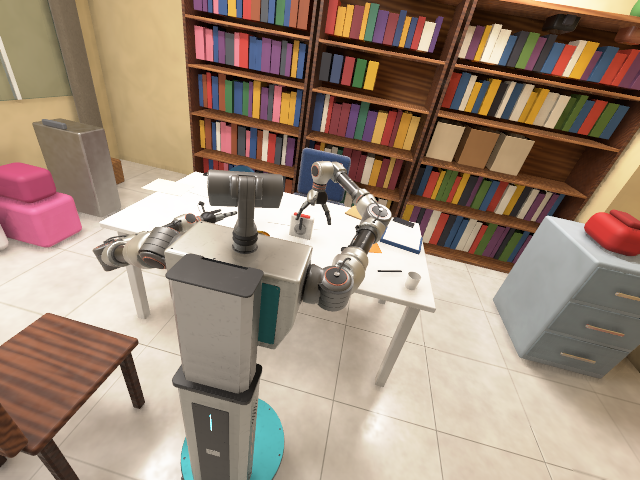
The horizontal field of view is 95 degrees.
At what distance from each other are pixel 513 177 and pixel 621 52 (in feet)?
3.91

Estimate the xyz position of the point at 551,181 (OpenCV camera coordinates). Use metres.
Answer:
(2.452, -0.620, 3.089)

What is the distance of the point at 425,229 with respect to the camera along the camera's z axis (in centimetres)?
341.0

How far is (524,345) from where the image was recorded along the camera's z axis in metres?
2.26

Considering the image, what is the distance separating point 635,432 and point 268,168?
3.67 m

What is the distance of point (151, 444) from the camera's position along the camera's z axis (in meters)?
1.44

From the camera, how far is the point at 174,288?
61.9cm

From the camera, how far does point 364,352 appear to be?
6.903 ft

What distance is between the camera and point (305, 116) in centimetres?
302.7

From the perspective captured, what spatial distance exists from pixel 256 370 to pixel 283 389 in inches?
42.21

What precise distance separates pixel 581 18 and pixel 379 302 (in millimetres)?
2769

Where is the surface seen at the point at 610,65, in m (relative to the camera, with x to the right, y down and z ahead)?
(2.379, -1.429, 2.388)

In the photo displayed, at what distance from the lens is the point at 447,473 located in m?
1.54

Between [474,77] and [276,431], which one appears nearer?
[276,431]

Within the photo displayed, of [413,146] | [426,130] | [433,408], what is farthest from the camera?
[413,146]

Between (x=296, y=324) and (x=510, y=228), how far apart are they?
8.528 ft

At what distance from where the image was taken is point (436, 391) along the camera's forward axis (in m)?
1.93

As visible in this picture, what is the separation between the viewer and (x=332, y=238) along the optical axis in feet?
6.05

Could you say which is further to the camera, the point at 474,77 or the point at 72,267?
the point at 474,77

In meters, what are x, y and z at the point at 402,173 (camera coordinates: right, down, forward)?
(0.973, -0.784, 3.439)

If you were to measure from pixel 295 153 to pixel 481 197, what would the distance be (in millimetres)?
2086

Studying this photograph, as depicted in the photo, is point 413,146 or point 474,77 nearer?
point 474,77

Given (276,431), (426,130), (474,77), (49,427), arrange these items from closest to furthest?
(49,427) → (276,431) → (474,77) → (426,130)
